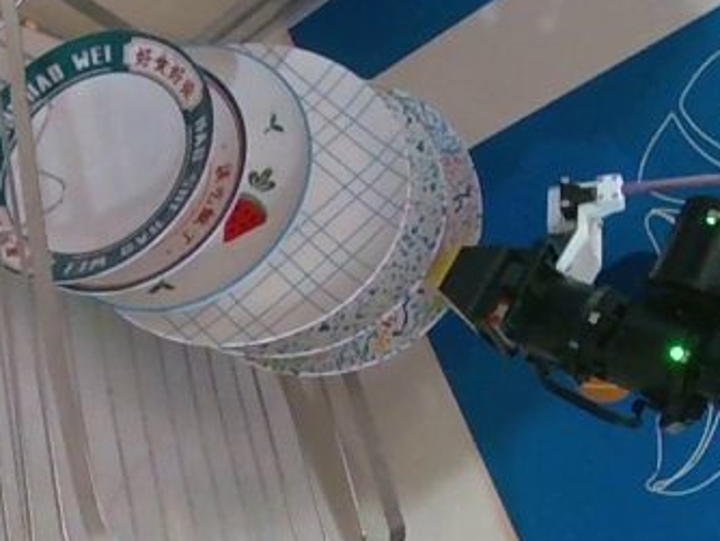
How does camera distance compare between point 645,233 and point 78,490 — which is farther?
point 645,233

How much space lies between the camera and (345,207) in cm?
60.9

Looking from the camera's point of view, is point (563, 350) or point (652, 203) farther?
point (652, 203)

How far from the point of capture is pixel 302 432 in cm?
79.1

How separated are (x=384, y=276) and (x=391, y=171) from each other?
0.264 feet

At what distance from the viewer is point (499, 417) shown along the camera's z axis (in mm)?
790

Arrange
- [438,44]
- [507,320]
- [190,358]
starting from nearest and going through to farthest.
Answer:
[507,320] < [190,358] < [438,44]

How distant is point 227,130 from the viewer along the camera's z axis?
527 millimetres

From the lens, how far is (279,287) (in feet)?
1.920

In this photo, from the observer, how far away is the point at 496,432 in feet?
2.594

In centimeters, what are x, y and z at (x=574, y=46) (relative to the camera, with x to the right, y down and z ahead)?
(18.4, -19.5, 77.4)

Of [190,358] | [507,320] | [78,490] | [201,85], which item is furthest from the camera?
[190,358]

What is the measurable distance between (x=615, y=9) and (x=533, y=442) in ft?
1.253

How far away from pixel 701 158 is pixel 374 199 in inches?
11.62

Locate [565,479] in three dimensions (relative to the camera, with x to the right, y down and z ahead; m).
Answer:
(0.179, 0.184, 0.765)

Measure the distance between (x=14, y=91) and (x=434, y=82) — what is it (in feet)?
1.448

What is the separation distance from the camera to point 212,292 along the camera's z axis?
0.539 meters

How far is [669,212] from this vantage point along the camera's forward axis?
0.740 meters

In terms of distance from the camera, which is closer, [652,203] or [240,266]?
[240,266]

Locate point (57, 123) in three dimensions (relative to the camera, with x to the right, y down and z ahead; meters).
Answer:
(-0.204, -0.099, 0.554)

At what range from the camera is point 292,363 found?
617 millimetres

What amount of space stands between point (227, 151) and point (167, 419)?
22.5cm

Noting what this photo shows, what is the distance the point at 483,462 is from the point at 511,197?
244mm
